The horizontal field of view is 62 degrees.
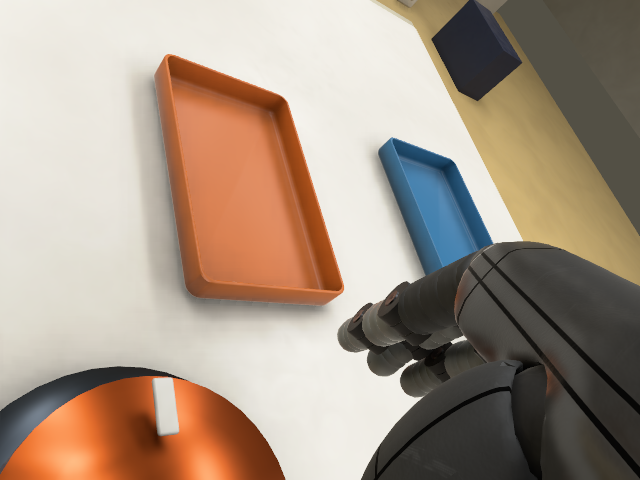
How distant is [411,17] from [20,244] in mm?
3721

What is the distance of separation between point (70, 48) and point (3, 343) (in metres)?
0.25

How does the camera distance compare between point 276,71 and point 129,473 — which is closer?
point 129,473

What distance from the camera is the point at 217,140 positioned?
1.517 feet

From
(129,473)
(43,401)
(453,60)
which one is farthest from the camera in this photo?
(453,60)

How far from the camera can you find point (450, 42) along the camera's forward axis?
3.49m

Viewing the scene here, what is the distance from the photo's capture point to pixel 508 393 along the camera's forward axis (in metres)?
0.07

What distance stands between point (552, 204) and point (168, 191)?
11.061 feet

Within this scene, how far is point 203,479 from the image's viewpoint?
0.23 meters

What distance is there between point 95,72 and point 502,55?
3.22 meters

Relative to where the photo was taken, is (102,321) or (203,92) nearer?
(102,321)

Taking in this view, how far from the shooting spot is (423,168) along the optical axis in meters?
0.69

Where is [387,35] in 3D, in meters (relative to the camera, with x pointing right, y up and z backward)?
(0.112, 0.339, -0.878)

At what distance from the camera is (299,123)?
566mm

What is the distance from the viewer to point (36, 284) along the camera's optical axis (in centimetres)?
30.2

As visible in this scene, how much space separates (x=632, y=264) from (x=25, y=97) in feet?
13.72

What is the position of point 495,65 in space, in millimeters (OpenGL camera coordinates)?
(1083, 1077, -3269)

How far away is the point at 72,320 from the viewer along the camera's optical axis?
0.997 ft

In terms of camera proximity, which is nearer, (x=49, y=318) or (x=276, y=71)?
(x=49, y=318)

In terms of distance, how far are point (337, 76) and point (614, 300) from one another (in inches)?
25.43

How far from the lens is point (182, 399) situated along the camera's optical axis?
10.20 inches

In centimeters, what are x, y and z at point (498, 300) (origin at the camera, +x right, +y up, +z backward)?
(3.2, -1.1, -9.3)

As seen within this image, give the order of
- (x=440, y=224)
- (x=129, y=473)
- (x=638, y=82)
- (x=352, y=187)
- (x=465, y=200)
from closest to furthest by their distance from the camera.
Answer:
(x=129, y=473), (x=352, y=187), (x=440, y=224), (x=465, y=200), (x=638, y=82)
